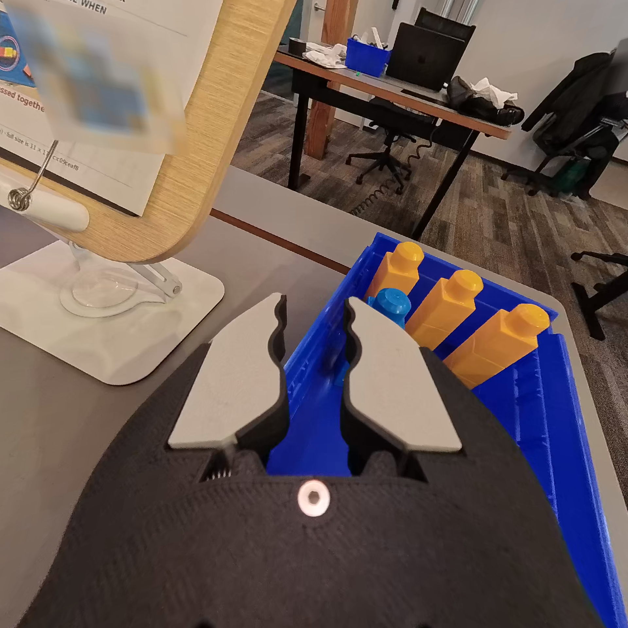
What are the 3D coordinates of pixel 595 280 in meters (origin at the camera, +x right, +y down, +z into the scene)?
(2.294, -0.276, 2.150)

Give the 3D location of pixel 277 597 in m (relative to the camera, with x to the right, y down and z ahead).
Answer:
(-0.005, 0.042, 0.039)

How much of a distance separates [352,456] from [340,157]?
120.62 inches

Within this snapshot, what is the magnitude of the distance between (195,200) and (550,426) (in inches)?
12.13

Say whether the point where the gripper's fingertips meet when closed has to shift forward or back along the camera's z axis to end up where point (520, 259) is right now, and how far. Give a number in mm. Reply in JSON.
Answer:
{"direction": "forward", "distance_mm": 1987}

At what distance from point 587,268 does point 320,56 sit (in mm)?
2639

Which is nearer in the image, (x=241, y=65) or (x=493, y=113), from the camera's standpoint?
(x=241, y=65)

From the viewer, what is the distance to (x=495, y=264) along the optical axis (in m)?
2.007

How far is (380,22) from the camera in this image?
2754 mm

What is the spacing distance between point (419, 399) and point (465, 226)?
2719mm

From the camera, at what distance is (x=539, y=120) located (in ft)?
10.132

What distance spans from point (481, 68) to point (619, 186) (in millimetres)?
2313

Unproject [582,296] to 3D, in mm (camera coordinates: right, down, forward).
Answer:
(1948, -127, 1915)

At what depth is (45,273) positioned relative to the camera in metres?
0.309

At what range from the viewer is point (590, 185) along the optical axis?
9.738ft

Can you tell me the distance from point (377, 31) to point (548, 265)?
2.994m

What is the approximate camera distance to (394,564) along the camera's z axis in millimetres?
43

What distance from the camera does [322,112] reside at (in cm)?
230.1

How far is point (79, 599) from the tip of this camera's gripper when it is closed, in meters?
0.122

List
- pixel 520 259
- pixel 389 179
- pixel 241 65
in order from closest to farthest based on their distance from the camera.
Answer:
pixel 241 65
pixel 520 259
pixel 389 179

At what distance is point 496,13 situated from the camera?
2.735 meters

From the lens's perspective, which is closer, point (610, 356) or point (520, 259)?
point (610, 356)

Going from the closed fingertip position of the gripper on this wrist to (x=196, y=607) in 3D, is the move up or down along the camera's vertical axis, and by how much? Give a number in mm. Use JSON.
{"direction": "down", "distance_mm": 50}

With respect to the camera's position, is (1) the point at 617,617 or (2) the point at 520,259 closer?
(1) the point at 617,617

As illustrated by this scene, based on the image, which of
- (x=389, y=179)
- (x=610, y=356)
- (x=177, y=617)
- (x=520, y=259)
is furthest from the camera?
(x=389, y=179)

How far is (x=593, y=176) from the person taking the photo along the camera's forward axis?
290.2 centimetres

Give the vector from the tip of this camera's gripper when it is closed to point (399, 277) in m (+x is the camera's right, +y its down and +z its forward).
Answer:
(0.082, -0.028, 0.107)
